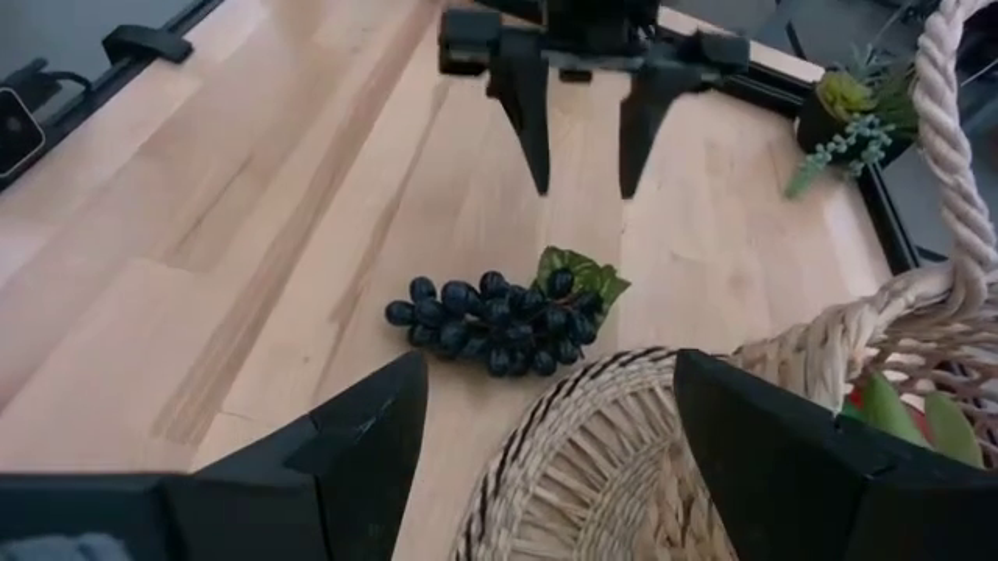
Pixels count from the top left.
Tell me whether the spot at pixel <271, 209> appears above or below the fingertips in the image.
above
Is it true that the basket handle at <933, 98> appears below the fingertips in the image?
no
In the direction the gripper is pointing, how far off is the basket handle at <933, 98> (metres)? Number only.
0.085
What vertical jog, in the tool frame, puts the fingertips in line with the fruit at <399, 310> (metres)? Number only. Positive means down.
0.070
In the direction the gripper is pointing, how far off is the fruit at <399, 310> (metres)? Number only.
0.191
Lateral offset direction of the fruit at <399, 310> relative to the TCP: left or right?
left
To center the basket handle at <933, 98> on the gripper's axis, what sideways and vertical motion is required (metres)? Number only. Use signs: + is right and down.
[0.136, -0.055]
